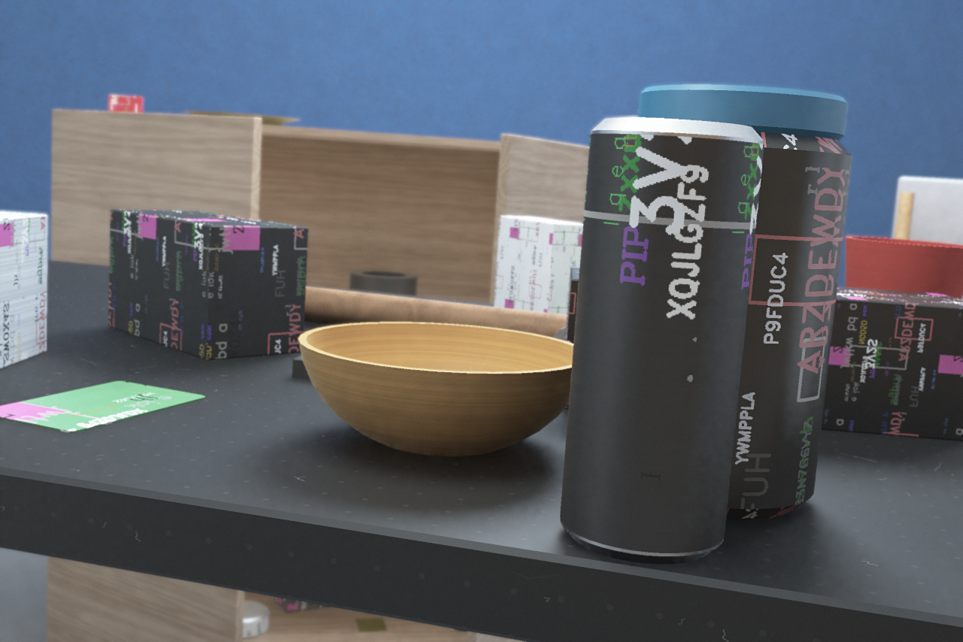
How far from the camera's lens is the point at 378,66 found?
325.3cm

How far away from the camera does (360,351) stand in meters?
0.494

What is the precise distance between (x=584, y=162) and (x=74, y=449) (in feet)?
4.286

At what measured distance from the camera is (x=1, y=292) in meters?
0.535

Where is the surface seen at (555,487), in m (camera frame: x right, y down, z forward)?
(0.028, 0.062, 0.401)

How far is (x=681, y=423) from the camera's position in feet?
1.042

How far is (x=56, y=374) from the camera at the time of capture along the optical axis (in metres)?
0.538

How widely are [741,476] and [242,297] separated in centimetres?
33.7

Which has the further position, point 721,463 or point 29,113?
point 29,113

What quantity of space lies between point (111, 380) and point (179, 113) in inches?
110.58

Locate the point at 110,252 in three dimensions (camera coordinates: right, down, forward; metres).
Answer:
(-0.236, -0.043, 0.682)

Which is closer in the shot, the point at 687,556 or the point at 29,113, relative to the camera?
the point at 687,556

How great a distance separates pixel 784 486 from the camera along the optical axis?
0.373 meters

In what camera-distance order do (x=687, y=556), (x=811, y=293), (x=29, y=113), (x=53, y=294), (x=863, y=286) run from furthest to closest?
(x=29, y=113)
(x=53, y=294)
(x=863, y=286)
(x=811, y=293)
(x=687, y=556)

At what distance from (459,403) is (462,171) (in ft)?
5.202

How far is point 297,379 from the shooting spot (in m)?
0.566

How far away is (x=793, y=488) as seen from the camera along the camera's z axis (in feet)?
1.234
